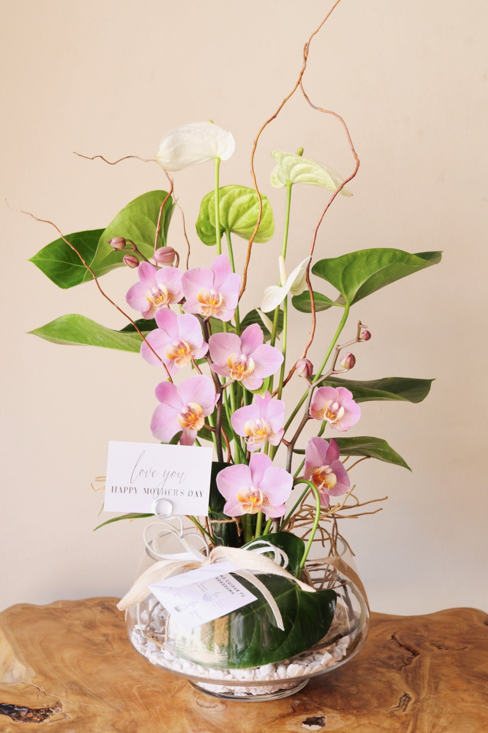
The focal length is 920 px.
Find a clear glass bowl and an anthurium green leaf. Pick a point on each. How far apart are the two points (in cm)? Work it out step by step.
Clear glass bowl: pixel (265, 676), depth: about 82.0 cm
Anthurium green leaf: pixel (260, 627), depth: about 79.4 cm
Difference across the image: about 5.1 cm
Depth difference = 82.0 - 79.4 = 2.6 cm
Straight-line distance = sqrt(difference across the image^2 + depth difference^2) = sqrt(5.1^2 + 2.6^2) = 5.7 cm
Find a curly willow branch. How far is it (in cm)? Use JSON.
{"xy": [98, 286], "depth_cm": 83.0}
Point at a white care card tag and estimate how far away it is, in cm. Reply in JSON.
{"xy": [202, 594], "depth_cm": 80.7}
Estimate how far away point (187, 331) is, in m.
0.81
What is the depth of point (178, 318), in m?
0.81
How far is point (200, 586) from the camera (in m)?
0.82
